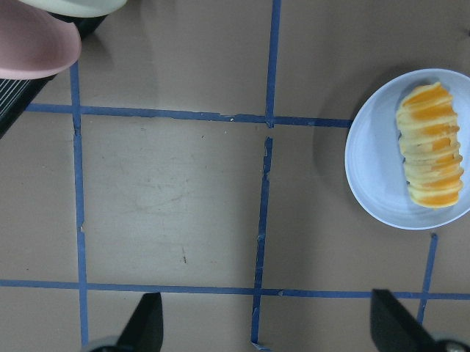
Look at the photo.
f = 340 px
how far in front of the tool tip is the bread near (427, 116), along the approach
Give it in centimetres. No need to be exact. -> 24
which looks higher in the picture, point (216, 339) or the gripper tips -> the gripper tips
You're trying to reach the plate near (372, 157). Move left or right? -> right
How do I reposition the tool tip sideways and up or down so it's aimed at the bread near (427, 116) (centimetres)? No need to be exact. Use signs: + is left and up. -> -20, 10
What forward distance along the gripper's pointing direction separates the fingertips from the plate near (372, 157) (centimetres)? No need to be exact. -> 29
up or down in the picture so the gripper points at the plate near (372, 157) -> up
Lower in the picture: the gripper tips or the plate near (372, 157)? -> the gripper tips
